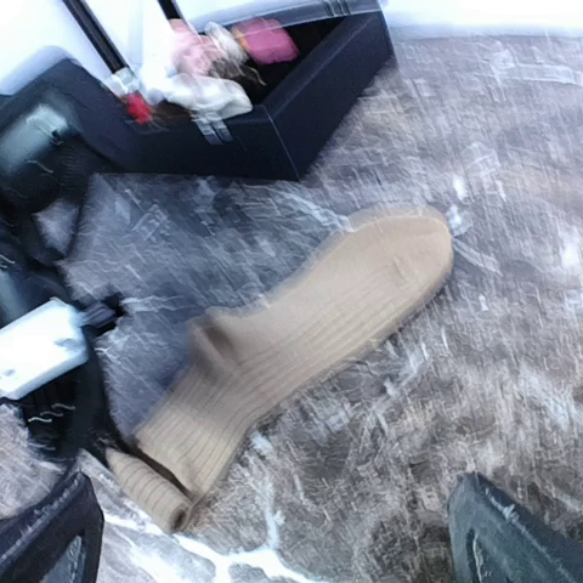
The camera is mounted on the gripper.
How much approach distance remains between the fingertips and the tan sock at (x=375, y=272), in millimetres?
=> To be level with the tan sock at (x=375, y=272), the gripper must still advance 179 millimetres.
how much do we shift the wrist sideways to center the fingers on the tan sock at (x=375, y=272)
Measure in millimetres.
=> The side-to-side move that centers the gripper on the tan sock at (x=375, y=272) is 64 millimetres to the right.
